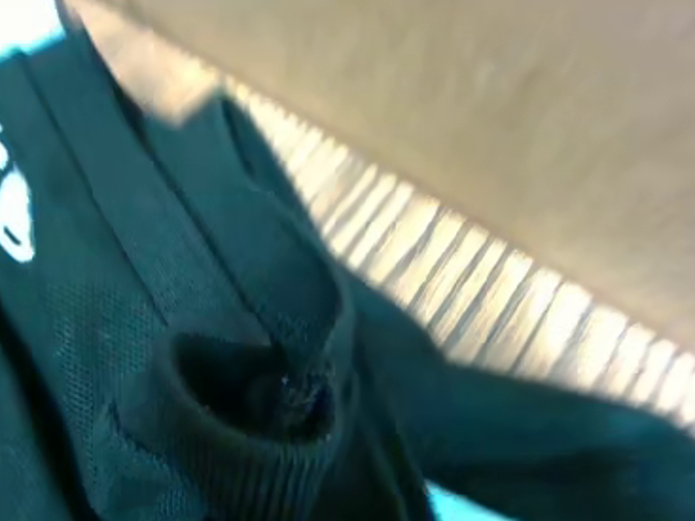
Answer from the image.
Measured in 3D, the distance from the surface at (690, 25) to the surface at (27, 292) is 121 mm.
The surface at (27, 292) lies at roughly 113 mm from the camera.
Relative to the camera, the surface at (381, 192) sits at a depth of 173 mm.
